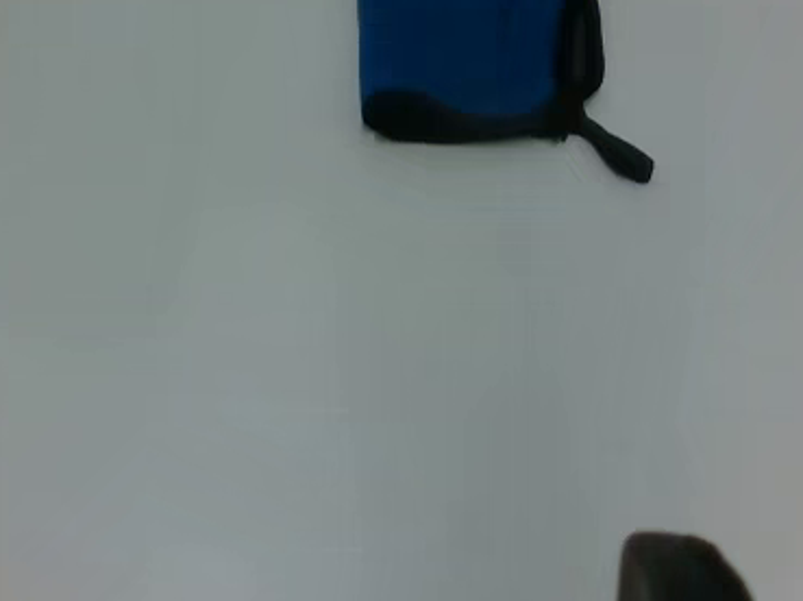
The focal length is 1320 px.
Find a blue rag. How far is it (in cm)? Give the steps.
Pixel: (477, 22)
Opposite edges: (360, 47), (604, 56)
Span in the image = sqrt((604 - 360)^2 + (56 - 47)^2) = 244 px
True span ≈ 11.0 cm
Depth = focal length * true span / span in the image = 1320 * 11.0 / 244 = 59.5 cm
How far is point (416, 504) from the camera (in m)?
0.49
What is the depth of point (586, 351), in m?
0.53
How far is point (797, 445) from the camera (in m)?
0.51
